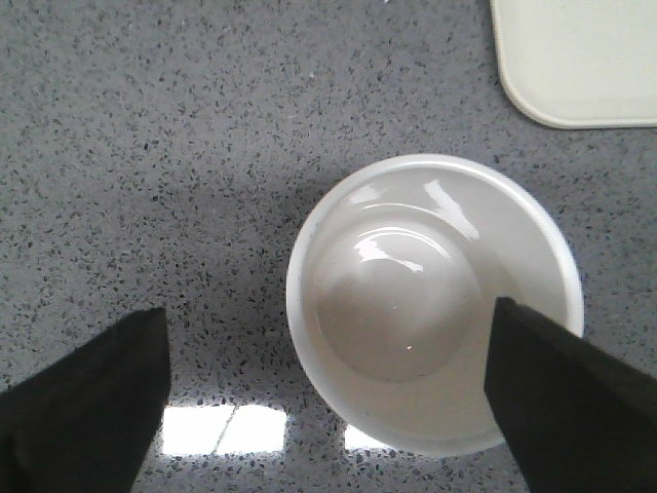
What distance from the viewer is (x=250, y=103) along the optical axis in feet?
0.863

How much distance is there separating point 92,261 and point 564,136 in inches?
9.66

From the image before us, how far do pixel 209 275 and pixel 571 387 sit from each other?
0.620ft

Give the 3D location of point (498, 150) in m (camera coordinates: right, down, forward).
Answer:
(0.087, -0.039, 0.263)

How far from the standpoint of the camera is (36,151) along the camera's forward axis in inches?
10.00

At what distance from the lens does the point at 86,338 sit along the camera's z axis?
23.8cm

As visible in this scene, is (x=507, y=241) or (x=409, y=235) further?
(x=409, y=235)

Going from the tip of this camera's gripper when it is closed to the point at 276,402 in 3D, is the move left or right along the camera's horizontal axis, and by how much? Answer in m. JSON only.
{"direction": "left", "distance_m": 0.024}

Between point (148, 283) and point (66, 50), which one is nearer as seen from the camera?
point (148, 283)

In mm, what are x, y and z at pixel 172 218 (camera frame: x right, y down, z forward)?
(-77, -4, 250)

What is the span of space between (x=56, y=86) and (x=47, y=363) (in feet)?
0.449

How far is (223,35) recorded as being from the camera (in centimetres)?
27.0

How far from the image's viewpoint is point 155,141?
257 mm

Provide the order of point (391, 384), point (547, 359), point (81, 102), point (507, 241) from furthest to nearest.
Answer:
point (81, 102), point (391, 384), point (507, 241), point (547, 359)

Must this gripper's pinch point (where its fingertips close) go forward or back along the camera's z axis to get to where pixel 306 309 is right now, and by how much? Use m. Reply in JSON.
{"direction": "forward", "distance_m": 0.049}

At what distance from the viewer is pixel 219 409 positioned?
235 millimetres

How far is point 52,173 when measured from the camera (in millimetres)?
252

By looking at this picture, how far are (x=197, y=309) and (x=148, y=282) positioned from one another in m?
0.027

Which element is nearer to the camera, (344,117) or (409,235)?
(409,235)

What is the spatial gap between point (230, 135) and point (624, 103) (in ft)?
0.679

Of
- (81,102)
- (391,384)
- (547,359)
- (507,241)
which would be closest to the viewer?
(547,359)

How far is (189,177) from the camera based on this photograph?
254 millimetres

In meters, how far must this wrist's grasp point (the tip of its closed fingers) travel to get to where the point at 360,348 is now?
0.127

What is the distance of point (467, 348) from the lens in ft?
0.764

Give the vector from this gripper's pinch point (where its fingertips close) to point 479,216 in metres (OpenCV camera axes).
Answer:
(0.057, -0.037, 0.076)

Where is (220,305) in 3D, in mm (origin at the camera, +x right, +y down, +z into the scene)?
(-53, 38, 243)

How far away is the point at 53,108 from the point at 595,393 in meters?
0.269
